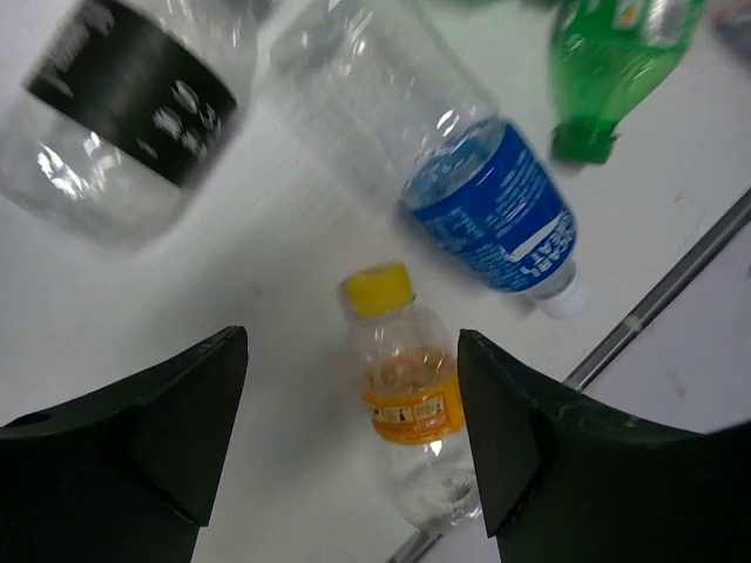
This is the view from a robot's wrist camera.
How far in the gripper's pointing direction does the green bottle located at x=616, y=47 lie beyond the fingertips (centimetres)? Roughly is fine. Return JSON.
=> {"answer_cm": 16}
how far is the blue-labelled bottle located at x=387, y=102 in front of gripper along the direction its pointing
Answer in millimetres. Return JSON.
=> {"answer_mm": 146}
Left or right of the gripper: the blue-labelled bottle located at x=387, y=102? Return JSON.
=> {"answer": "right"}
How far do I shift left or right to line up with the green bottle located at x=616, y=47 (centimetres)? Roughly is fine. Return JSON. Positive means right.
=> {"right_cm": 13}
